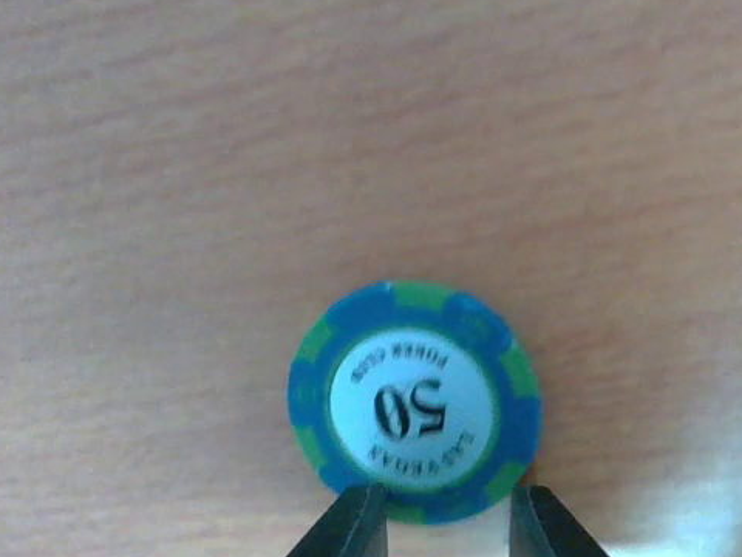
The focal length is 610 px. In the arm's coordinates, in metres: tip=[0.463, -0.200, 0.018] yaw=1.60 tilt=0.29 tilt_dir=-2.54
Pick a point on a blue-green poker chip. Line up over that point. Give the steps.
Blue-green poker chip: at (415, 403)
Going straight down, the gripper lands at: (450, 519)
Error right in the picture ~ -0.006 m
Error up in the picture ~ 0.019 m
Picture right, in the arm's axes = (cos(yaw), sin(yaw)) = (cos(1.60), sin(1.60)) = (-0.029, 1.000)
Picture up, in the arm's axes = (-sin(yaw), cos(yaw)) = (-1.000, -0.029)
Move = error right * picture right + error up * picture up = -0.006 * (-0.029, 1.000) + 0.019 * (-1.000, -0.029) = (-0.019, -0.007) m
Target = tip + move = (0.463, -0.200) + (-0.019, -0.007) = (0.444, -0.207) m
Length of the move = sqrt((-0.019)**2 + (-0.007)**2) = 0.02025 m
Lined up before the move (within 0.02 m)? 0.02025 >= 0.02, so no
